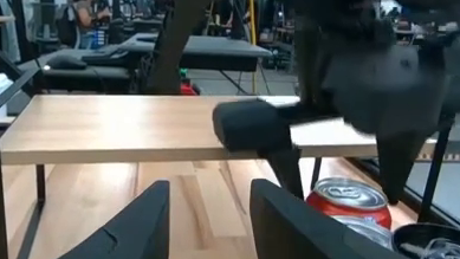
What's the image-vertical offset of the can at 342,196 from the gripper's line in the wrist camera?
10.1 centimeters down
Sideways distance, fingertips to the can at 342,196?
11.7 centimeters to the right
would 24 centimeters of forward travel leave the gripper short of the can at 342,196
no
